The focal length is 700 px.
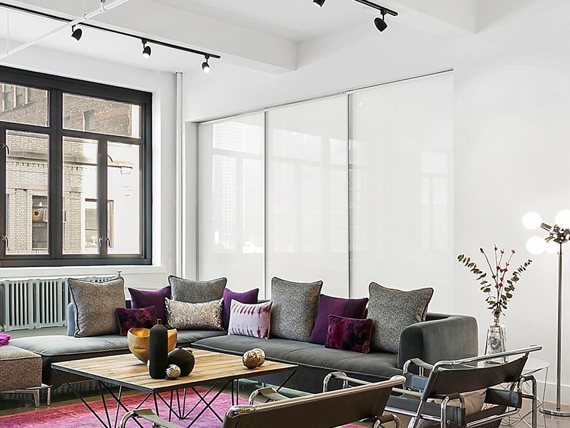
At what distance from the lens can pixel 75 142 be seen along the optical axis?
26.9ft

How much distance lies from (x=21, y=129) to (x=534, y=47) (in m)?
5.32

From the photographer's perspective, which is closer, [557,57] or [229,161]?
[557,57]

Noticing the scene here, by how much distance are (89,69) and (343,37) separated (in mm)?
2984

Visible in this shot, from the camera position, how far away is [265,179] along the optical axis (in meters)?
7.79

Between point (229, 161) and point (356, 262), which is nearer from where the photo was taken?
point (356, 262)

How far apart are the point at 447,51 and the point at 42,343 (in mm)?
4116

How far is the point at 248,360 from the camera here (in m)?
4.11

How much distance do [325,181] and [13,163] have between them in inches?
132

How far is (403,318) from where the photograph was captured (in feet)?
16.8

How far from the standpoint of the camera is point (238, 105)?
8028mm

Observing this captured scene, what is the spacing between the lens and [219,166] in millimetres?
8401

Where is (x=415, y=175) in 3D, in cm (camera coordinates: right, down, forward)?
(116, -34, 617)

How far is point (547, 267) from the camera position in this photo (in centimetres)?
521

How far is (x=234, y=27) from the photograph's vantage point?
6925mm

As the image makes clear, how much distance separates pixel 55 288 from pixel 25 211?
3.04ft

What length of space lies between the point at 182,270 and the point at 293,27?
3.30 metres

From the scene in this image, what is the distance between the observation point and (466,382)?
289 cm

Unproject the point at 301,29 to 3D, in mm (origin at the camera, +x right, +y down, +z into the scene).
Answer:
(171, -1792, 6961)

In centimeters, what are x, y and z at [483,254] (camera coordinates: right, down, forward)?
(160, 33, 552)

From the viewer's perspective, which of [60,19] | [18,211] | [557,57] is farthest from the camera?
[18,211]

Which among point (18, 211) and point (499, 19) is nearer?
point (499, 19)

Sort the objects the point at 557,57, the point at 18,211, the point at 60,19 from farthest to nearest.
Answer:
the point at 18,211, the point at 60,19, the point at 557,57
